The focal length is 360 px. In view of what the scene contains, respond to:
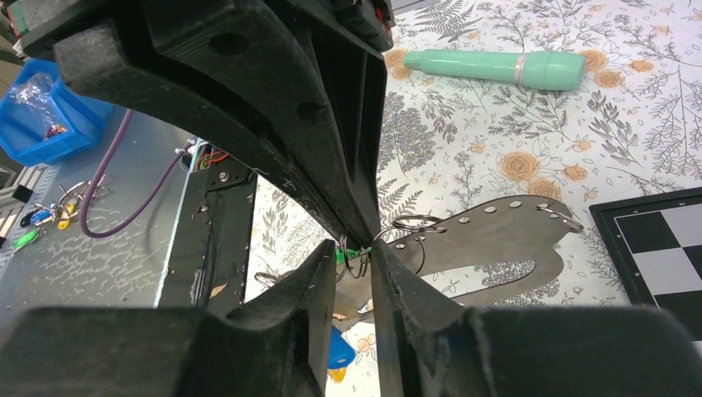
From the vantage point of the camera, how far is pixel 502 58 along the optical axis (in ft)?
1.450

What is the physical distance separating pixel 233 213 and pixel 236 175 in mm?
63

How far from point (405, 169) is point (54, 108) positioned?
0.647 meters

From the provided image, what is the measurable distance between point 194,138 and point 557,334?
2.179 feet

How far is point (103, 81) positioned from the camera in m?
0.079

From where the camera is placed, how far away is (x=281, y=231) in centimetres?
45.1

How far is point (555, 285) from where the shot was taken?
32.2cm

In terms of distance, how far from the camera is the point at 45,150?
2.216ft

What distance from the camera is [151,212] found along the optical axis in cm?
54.7

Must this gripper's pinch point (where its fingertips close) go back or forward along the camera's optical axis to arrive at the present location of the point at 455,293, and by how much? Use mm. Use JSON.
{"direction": "forward", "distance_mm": 197}

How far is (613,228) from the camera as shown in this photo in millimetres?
314

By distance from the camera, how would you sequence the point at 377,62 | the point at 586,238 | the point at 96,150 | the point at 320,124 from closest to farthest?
the point at 320,124 → the point at 377,62 → the point at 586,238 → the point at 96,150

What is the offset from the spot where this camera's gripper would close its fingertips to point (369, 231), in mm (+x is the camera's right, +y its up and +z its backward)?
(7, 6, -2)

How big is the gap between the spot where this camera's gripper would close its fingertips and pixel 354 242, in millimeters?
8

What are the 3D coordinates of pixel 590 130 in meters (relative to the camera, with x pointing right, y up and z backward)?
(0.262, 0.080, -0.393)

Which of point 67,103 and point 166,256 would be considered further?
point 67,103

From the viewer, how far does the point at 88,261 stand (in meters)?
0.535

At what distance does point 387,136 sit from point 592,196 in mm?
247

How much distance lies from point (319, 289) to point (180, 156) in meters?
0.587

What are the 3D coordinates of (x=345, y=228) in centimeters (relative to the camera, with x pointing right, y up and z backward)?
(-0.4, -1.1, -15.0)

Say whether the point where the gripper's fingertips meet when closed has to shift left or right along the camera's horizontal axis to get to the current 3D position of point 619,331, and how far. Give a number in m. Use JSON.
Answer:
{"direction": "right", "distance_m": 0.025}

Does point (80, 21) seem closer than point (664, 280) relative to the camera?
Yes

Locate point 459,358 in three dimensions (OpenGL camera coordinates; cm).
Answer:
(1.0, -1.5, -3.3)

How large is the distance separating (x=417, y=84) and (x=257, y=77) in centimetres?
46.8

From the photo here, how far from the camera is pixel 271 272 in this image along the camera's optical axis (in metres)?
0.426

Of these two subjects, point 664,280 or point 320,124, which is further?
point 664,280

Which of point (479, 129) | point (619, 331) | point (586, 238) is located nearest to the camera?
point (619, 331)
